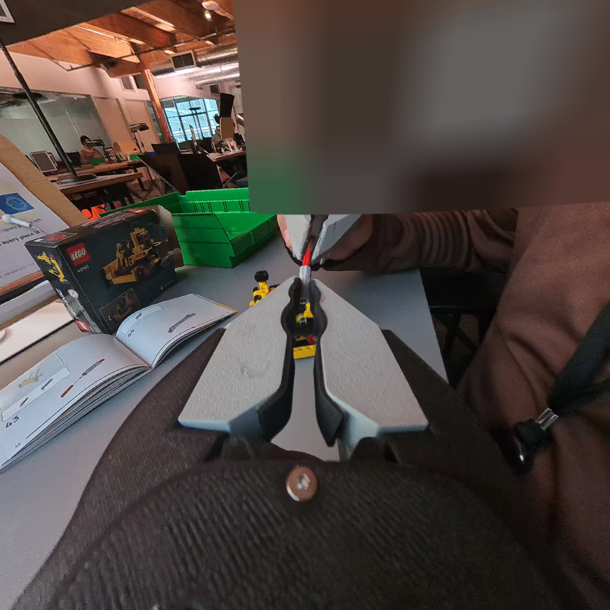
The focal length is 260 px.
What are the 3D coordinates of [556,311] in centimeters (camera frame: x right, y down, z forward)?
(19.1, 0.5, 19.5)

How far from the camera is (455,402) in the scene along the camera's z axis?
69mm

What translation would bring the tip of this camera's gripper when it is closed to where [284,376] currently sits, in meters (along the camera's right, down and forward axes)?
(-0.006, 0.036, -0.076)

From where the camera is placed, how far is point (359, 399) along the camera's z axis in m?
0.070

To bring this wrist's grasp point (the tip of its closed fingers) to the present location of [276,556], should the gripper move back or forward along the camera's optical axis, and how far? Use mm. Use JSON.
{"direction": "back", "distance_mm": 111}

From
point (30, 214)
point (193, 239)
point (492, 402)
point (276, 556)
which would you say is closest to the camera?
point (276, 556)

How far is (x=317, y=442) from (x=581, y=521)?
15.7 cm

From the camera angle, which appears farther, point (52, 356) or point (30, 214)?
point (30, 214)

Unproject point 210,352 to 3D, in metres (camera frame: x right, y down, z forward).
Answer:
(-0.032, 0.016, 0.085)

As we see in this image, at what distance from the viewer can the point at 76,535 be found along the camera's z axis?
46mm

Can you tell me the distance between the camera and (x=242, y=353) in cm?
8.5

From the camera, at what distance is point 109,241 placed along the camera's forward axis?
0.313 meters

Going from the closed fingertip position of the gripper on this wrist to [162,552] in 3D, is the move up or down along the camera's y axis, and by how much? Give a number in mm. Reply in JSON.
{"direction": "down", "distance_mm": 55}

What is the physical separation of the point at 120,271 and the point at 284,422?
1.164 feet

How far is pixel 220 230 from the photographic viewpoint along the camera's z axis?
41.3cm

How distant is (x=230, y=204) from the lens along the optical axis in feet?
1.989

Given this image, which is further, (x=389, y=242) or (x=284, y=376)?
(x=389, y=242)

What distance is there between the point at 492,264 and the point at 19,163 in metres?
0.655

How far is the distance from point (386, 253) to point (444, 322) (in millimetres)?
726

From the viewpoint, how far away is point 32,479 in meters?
0.185

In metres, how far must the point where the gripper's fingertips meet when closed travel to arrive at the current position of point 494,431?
0.206

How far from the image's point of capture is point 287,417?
7.9cm

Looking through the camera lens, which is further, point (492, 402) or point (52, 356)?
point (52, 356)

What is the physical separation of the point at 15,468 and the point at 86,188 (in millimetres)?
1978

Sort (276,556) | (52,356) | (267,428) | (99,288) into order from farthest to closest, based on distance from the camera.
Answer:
(99,288) > (52,356) > (267,428) > (276,556)

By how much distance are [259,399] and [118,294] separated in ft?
1.156

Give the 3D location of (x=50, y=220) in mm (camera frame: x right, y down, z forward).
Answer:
(-339, -113, 341)
